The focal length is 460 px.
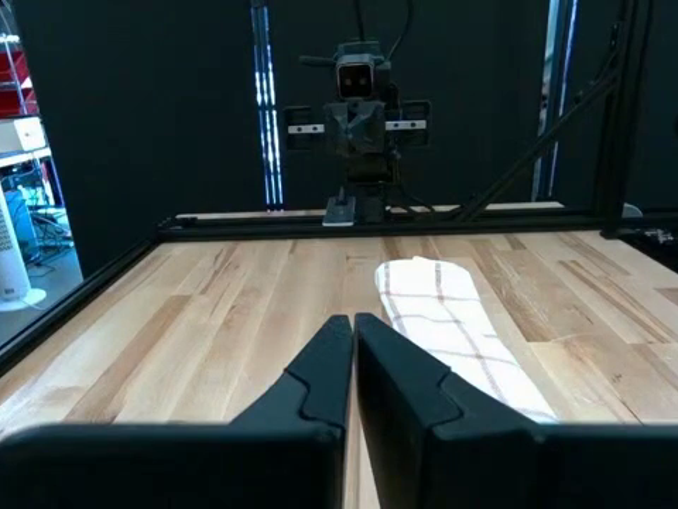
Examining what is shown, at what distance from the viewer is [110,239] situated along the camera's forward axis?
1.25 m

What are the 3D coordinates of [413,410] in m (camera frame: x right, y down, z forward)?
(0.010, 0.022, 0.065)

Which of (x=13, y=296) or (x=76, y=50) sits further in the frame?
(x=13, y=296)

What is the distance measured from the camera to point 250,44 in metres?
1.08

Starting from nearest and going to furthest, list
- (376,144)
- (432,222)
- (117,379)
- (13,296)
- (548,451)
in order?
(548,451)
(117,379)
(376,144)
(432,222)
(13,296)

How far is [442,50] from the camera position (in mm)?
1089

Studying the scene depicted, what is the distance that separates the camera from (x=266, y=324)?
49.5 centimetres

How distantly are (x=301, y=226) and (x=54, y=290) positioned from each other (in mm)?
2105

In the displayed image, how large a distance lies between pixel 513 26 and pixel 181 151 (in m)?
0.85

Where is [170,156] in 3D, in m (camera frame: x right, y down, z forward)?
(-0.440, -0.255, 1.167)

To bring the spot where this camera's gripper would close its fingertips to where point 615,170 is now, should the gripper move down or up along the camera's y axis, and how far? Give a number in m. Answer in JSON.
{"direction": "up", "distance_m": 0.145}

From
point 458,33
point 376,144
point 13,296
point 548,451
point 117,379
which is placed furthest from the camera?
point 13,296

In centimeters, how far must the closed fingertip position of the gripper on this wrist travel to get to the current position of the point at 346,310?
41.3

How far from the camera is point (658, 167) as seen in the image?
1.17 meters

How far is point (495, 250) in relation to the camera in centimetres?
67.9

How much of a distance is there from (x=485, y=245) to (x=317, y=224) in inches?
10.95

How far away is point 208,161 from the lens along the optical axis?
117.2 centimetres

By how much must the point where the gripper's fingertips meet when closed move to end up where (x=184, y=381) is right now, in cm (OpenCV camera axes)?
(-14.3, 9.3, 29.2)

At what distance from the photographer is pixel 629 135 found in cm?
67.9

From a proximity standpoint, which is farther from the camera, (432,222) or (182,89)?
(182,89)

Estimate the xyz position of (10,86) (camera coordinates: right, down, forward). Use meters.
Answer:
(-2.011, -1.025, 2.676)

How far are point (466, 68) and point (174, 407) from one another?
3.363ft

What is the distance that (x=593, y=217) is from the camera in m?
0.74

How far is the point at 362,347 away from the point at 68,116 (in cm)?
131.4

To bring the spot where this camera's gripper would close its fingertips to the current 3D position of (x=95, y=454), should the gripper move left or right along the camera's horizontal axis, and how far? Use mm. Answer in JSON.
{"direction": "left", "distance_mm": 23}

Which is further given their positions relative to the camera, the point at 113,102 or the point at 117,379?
the point at 113,102

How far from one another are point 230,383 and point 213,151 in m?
0.88
